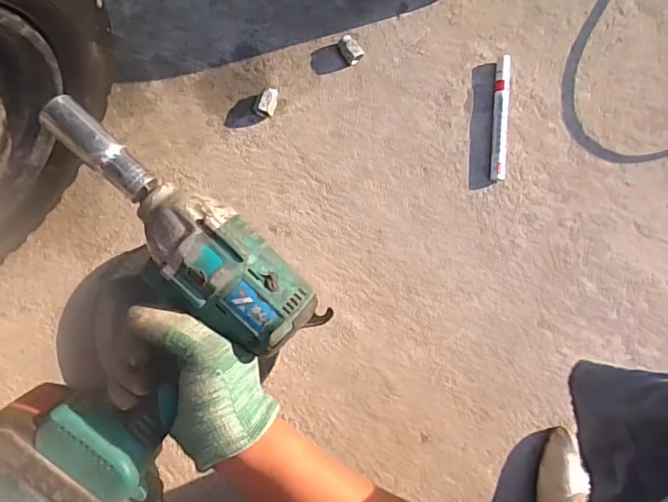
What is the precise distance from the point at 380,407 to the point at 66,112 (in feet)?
1.336

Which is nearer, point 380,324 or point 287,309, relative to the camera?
point 287,309

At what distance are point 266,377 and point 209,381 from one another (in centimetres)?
22.9

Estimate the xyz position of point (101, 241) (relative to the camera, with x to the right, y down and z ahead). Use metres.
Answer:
(-0.236, -0.009, 0.524)

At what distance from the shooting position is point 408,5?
59.0 cm

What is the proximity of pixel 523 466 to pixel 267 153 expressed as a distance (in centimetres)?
44.1

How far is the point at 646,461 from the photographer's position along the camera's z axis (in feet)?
1.243

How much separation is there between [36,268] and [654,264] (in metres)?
0.687

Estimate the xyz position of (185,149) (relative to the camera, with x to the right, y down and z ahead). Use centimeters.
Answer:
(-15.6, -10.7, 54.4)

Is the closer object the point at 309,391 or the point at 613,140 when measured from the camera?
the point at 309,391

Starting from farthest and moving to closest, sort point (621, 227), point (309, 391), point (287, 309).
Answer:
point (621, 227), point (309, 391), point (287, 309)

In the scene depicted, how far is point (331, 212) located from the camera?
0.564 m

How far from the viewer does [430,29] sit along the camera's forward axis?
59.1cm

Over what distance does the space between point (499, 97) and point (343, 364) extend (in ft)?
1.132

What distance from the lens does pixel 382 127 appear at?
0.575 meters

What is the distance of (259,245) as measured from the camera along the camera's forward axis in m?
0.329

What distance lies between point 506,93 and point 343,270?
0.271m

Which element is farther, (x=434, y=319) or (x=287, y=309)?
(x=434, y=319)

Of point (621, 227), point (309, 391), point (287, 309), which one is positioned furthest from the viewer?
point (621, 227)

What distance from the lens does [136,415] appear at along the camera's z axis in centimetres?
34.5

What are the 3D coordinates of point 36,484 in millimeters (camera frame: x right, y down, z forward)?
(-191, 149, 332)

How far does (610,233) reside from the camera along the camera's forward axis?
0.611 metres

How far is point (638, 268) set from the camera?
24.18 inches
